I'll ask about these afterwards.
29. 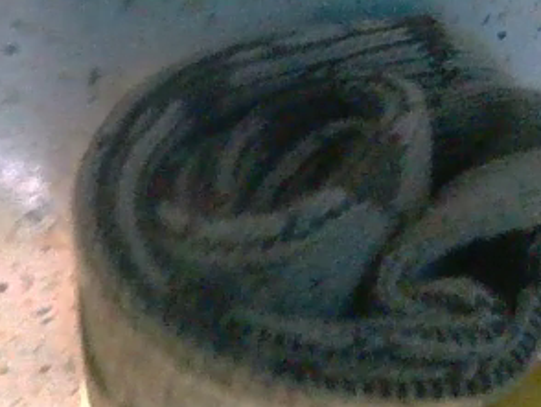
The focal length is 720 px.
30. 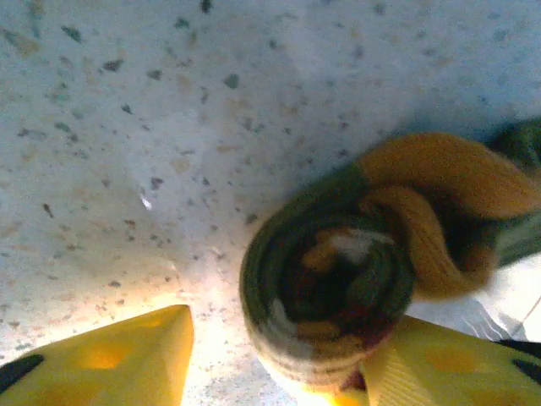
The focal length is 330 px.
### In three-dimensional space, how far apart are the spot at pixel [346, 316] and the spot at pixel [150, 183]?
0.053 m

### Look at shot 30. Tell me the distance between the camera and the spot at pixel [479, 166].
0.078 m

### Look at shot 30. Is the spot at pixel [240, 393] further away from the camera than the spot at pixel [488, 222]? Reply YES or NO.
YES

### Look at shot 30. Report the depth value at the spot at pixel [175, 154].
0.065 m

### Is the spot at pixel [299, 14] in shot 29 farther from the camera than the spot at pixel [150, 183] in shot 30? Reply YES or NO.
YES

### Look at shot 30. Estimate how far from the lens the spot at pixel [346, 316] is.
0.076 m

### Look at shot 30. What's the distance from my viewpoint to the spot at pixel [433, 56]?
0.069 m

